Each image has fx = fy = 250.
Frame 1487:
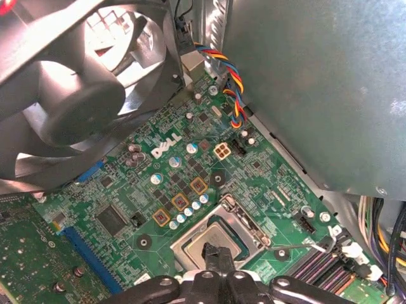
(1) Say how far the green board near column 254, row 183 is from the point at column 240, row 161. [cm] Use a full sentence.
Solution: The 3D distance between the green board near column 254, row 183 and the point at column 240, row 161 comes to 2 centimeters.
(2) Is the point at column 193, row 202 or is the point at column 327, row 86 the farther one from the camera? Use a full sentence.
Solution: For the point at column 193, row 202 versus the point at column 327, row 86, the deeper object is the point at column 193, row 202.
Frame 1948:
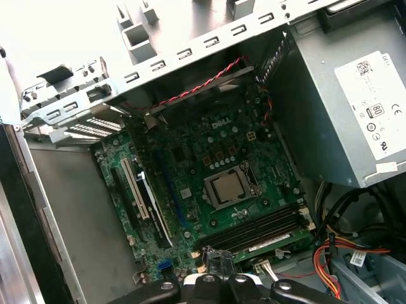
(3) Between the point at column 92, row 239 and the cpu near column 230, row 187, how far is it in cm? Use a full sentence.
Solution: The cpu near column 230, row 187 and the point at column 92, row 239 sit about 18 centimeters from each other.
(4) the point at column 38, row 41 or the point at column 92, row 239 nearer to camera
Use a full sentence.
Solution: Comparing the point at column 38, row 41 with the point at column 92, row 239, the nearer to the camera is the point at column 92, row 239.
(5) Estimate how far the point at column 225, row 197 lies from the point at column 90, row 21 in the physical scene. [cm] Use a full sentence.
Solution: Measured in 3D, the distance from the point at column 90, row 21 to the point at column 225, row 197 is 33 centimeters.
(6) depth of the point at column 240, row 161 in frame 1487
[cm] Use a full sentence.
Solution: Seen from the camera, the point at column 240, row 161 in frame 1487 lies at a depth of 20 centimeters.
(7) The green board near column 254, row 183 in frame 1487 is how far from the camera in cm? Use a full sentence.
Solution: The camera is separated from the green board near column 254, row 183 in frame 1487 by 20 centimeters.
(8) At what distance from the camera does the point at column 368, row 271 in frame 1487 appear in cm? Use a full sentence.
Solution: The picture puts the point at column 368, row 271 in frame 1487 at a depth of 17 centimeters.
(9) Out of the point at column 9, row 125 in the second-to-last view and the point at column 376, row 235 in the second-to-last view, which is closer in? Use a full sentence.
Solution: Of the point at column 9, row 125 in the second-to-last view and the point at column 376, row 235 in the second-to-last view, the camera is closer to the point at column 9, row 125 in the second-to-last view.
